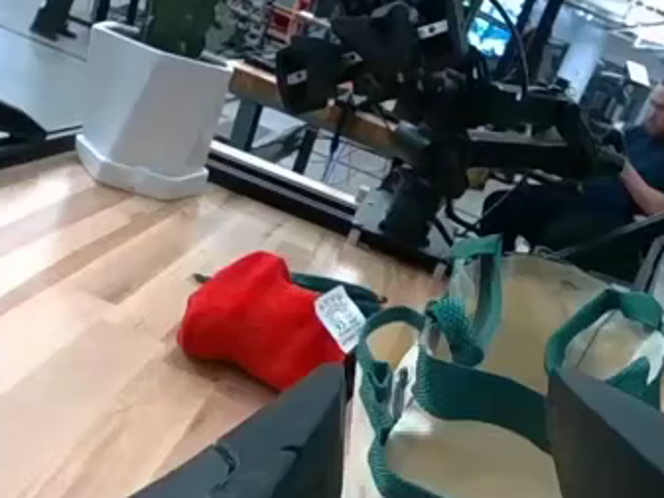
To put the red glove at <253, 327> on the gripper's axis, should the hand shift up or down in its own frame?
The gripper should go down.

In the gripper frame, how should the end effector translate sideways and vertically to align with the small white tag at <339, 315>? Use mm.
Shift 42 mm left and 90 mm down.

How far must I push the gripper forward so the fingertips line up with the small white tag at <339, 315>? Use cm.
26.6 cm forward.

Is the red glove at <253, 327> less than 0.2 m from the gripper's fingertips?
No.

